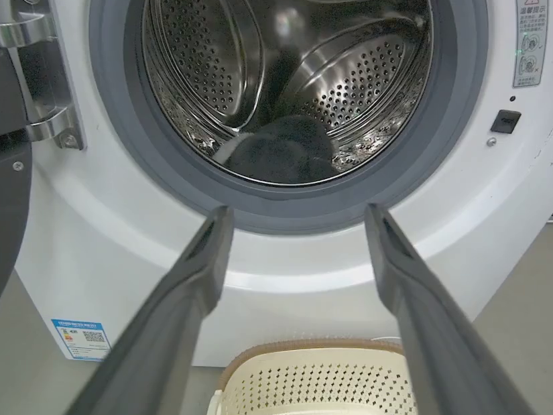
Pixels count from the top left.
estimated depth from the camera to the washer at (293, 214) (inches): 14.9
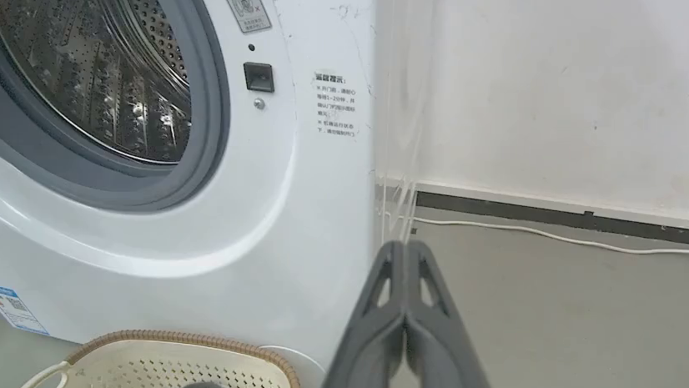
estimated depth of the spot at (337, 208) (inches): 14.4
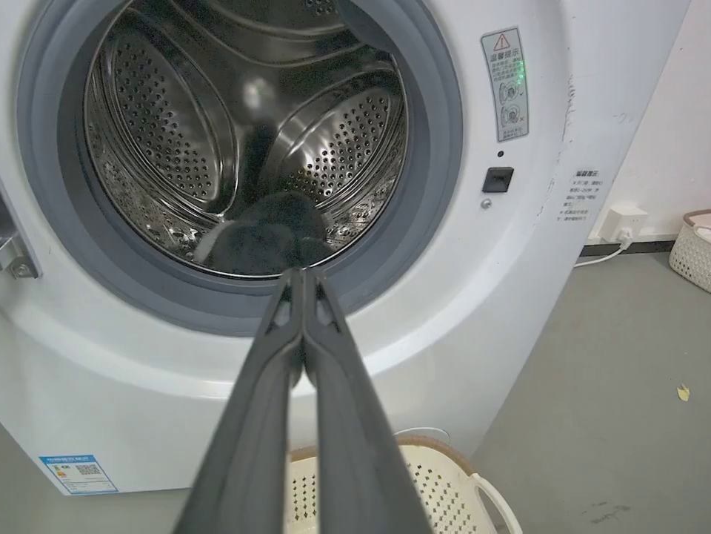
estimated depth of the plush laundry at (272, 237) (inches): 19.2
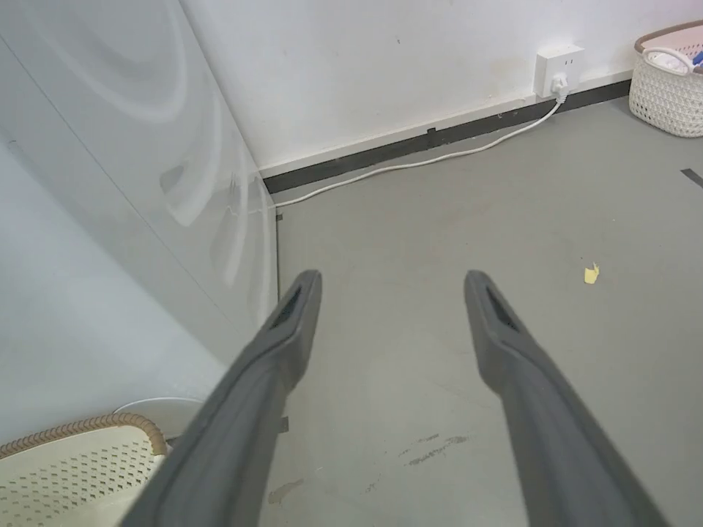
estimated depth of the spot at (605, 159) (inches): 27.2
